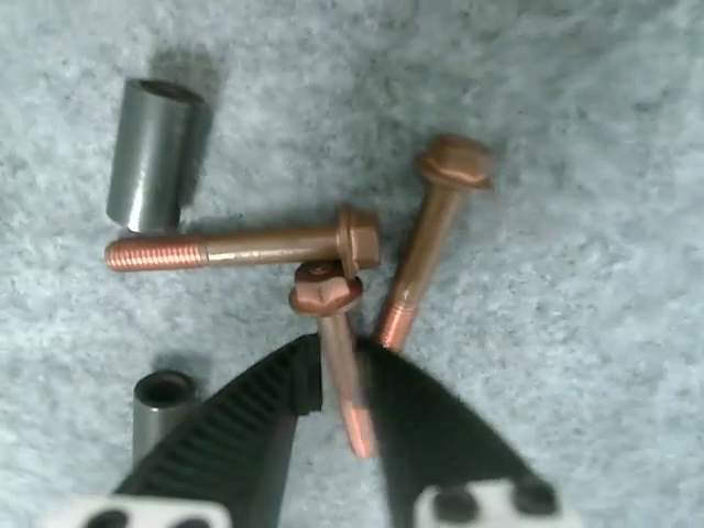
Query: what depth is point (352, 466) at
(in centimetres)
Result: The camera is 18.0 centimetres from point (352, 466).
Query: what depth is point (620, 403) at
(in centimetres)
Result: The camera is 16.8 centimetres from point (620, 403).
Query: what depth is point (72, 446) at
(in centimetres)
Result: The camera is 17.4 centimetres from point (72, 446).
Query: what depth is point (447, 121) at
(in centimetres)
Result: The camera is 12.8 centimetres from point (447, 121).
Query: what depth is point (592, 205) at
(in centimetres)
Result: The camera is 13.8 centimetres from point (592, 205).
Query: what depth is point (241, 59) at
(in centimetres)
Result: The camera is 12.1 centimetres from point (241, 59).
Query: Please tell me the depth of point (532, 373) as seen from the camera. (in centimetres)
Result: About 16.3 centimetres from the camera.
